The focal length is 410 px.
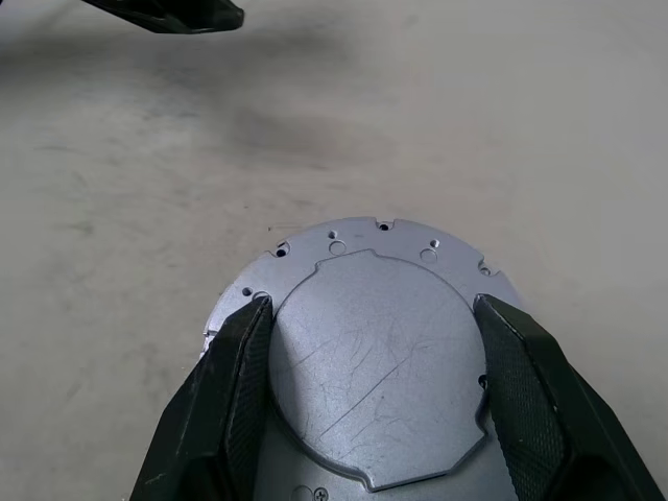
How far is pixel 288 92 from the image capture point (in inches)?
7.88

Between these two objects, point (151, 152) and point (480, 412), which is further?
point (151, 152)

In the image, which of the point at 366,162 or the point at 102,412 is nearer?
the point at 102,412

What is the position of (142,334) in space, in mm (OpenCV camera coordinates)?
(-58, 26, 127)

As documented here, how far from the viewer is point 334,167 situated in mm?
173

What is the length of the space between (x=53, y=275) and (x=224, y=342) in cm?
9.5

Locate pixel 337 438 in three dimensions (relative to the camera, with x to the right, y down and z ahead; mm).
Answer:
(2, 40, 86)

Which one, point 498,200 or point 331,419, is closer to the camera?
point 331,419

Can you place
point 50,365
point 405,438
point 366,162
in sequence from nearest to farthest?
point 405,438 < point 50,365 < point 366,162

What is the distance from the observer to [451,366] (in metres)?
0.095

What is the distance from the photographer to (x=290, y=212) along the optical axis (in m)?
0.159

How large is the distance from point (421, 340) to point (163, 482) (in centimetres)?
6.2

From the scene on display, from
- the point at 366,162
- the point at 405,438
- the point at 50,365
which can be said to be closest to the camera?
the point at 405,438

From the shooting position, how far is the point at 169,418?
0.223 ft

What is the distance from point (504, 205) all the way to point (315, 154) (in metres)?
0.079

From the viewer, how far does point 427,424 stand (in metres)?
0.088

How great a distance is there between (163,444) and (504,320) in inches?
2.74

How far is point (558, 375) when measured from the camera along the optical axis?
7.2 centimetres

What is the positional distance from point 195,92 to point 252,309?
14.6cm

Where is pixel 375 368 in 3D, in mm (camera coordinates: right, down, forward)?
(10, 27, 95)

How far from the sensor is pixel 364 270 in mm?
110

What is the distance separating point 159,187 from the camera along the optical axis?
0.543 ft

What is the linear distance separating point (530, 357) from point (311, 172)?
0.117m
